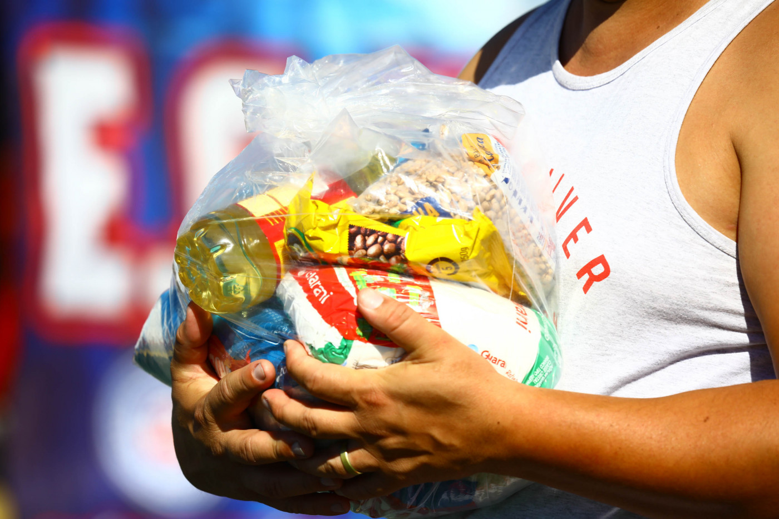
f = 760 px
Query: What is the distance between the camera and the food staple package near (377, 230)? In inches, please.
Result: 18.9
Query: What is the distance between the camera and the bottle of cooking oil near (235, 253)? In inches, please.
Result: 19.6
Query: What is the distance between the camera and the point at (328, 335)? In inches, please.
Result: 18.3
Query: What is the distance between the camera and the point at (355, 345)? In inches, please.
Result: 18.2
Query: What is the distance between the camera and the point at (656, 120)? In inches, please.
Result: 20.1
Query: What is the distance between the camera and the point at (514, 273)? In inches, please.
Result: 20.1
